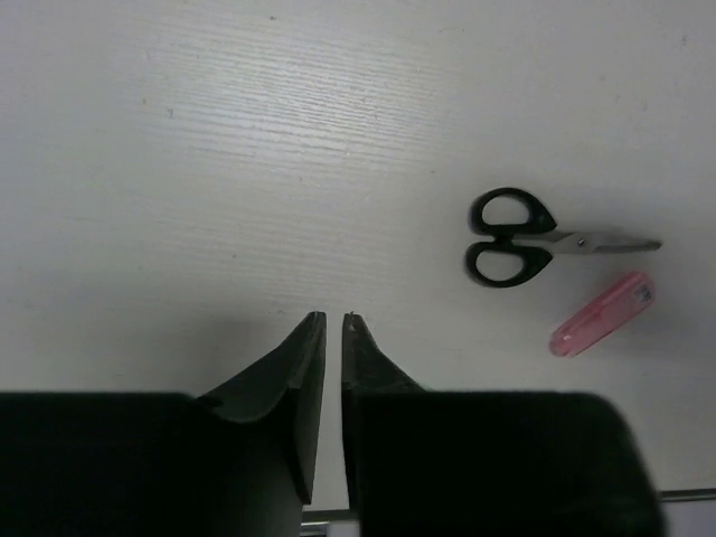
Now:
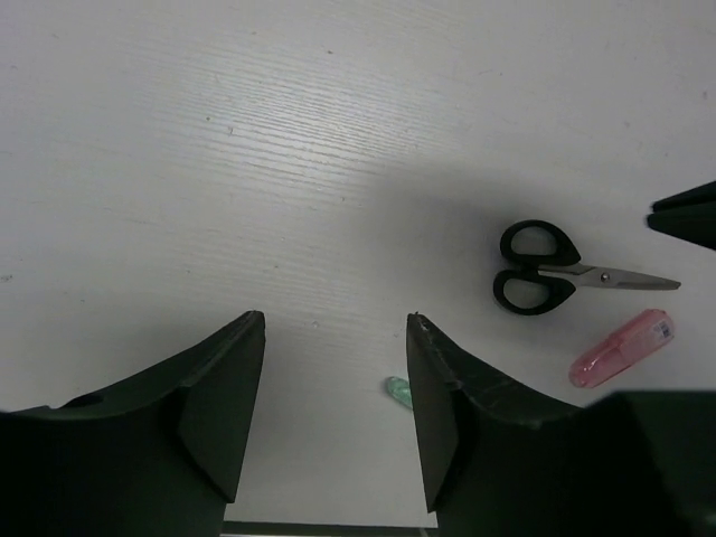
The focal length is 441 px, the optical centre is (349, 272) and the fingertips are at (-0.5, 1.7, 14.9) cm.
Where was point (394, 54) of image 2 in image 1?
[343, 15]
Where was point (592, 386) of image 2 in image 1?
[573, 354]
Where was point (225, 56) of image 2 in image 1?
[156, 30]
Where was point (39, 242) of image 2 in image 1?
out of view
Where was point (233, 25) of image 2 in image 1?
out of view
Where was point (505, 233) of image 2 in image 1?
[475, 204]
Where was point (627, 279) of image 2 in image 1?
[606, 242]
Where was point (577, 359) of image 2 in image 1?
[558, 329]
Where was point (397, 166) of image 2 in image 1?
[356, 139]
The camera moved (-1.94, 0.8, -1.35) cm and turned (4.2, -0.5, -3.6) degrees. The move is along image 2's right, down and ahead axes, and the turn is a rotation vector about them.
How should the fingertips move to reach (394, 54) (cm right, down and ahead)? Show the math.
Match in image 1: (343, 15)
Lens distortion: small
Corrected for the turn = (343, 15) rotated by (-4.2, 0.5, 3.6) degrees = (362, 57)
Disparity in x = 362 - 394 = -32 px
Pixels from centre = 362 - 349 = 13 px
Depth = (focal length × move right - pixels from centre × move ahead) / disparity = (441 × (-1.94) - 13 × (-1.35)) / (-32) = (-855.54 - (-17.55)) / (-32) = -837.99 / (-32) = 26.2 cm
Right of the camera ≈ 2.7 cm
Down from the camera ≈ -13.1 cm
From the fingertips = (right, down, depth) - fingertips = (2.7, -13.1, 26.2) - (-0.5, 1.7, 14.9) = (3.2, -14.8, 11.3) cm
Between the fingers? no
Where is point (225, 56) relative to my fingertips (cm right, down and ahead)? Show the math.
Match in image 1: (156, 30)
Lens distortion: small
Corrected for the turn = (156, 30) rotated by (-4.2, 0.5, 3.6) degrees = (182, 60)
Disparity in x = 182 - 225 = -43 px
Pixels from centre = 182 - 349 = -167 px
Depth = (focal length × move right - pixels from centre × move ahead) / disparity = (441 × (-1.94) - (-167) × (-1.35)) / (-43) = (-855.54 - 225.45) / (-43) = -1080.99 / (-43) = 25.1 cm
Right of the camera ≈ -7.2 cm
Down from the camera ≈ -12.5 cm
From the fingertips = (right, down, depth) - fingertips = (-7.2, -12.5, 25.1) - (-0.5, 1.7, 14.9) = (-6.7, -14.2, 10.2) cm
Between the fingers? no
